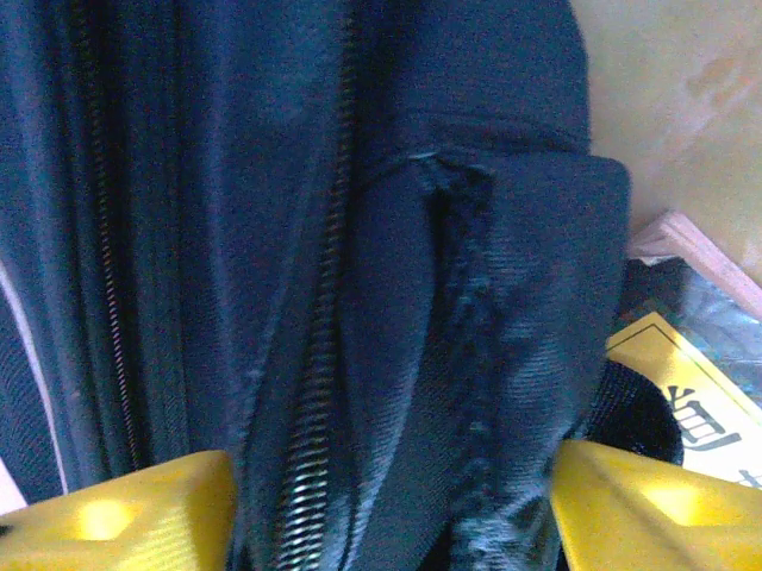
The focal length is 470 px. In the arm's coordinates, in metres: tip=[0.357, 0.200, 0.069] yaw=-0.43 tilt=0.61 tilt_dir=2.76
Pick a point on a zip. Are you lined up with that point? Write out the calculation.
Zip: at (300, 526)
Where the gripper would land if lowered vertically: (395, 465)
Error right in the image ≈ -0.013 m
Error up in the image ≈ -0.010 m
Image right, in the arm's axes = (cos(yaw), sin(yaw)) = (cos(-0.43), sin(-0.43)) = (0.909, -0.417)
Image up, in the arm's axes = (-sin(yaw), cos(yaw)) = (0.417, 0.909)
Move = error right × image right + error up × image up = -0.013 × (0.909, -0.417) + (-0.010) × (0.417, 0.909) = (-0.016, -0.004) m
Goal = tip + move = (0.357, 0.200) + (-0.016, -0.004) = (0.341, 0.196) m
Distance to move = √((-0.016)² + (-0.004)²) = 0.016 m
Lined up (within 0.02 m)? 0.016 < 0.02, so yes
